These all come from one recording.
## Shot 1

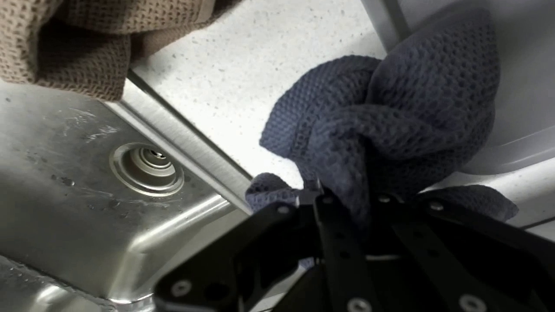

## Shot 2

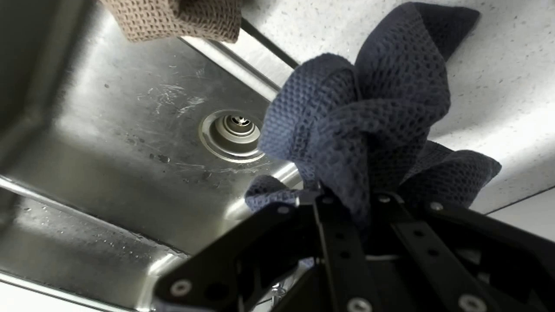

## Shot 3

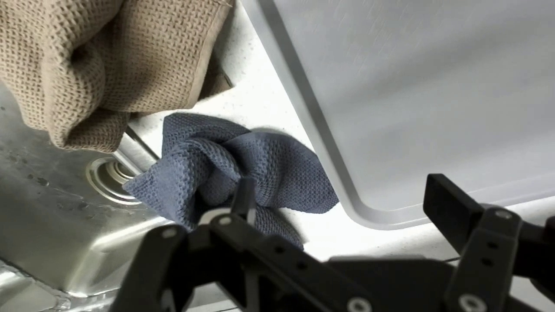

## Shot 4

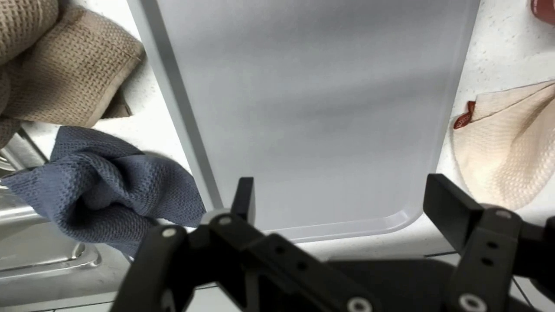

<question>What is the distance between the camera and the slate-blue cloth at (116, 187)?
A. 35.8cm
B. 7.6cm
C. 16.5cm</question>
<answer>A.</answer>
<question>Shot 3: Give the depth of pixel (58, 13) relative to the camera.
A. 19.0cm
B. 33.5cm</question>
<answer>A.</answer>
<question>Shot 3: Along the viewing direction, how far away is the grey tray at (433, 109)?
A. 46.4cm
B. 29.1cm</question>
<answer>B.</answer>
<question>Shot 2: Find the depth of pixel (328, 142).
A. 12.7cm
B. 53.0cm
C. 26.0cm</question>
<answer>A.</answer>
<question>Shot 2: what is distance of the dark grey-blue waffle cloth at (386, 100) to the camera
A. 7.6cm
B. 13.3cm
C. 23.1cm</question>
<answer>B.</answer>
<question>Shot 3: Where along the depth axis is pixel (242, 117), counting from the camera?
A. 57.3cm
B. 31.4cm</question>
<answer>B.</answer>
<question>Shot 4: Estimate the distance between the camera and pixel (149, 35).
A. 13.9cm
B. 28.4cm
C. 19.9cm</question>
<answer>B.</answer>
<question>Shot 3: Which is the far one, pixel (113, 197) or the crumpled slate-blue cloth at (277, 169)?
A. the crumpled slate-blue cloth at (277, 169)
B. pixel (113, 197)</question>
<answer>B.</answer>
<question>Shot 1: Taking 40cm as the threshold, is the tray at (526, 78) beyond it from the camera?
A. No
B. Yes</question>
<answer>A.</answer>
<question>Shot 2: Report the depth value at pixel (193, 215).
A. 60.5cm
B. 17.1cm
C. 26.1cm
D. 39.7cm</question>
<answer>A.</answer>
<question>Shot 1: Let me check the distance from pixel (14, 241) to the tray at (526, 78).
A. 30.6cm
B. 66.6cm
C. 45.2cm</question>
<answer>B.</answer>
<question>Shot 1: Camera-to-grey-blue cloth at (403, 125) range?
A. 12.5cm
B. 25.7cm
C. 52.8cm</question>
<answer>A.</answer>
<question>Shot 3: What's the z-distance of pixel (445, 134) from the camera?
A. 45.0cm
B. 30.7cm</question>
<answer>B.</answer>
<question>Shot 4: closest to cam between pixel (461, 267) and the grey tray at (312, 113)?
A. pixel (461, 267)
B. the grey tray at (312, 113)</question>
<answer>A.</answer>
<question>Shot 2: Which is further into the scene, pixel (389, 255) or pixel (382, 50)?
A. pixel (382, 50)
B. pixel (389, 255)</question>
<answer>A.</answer>
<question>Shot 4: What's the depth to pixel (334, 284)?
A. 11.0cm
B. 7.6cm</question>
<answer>B.</answer>
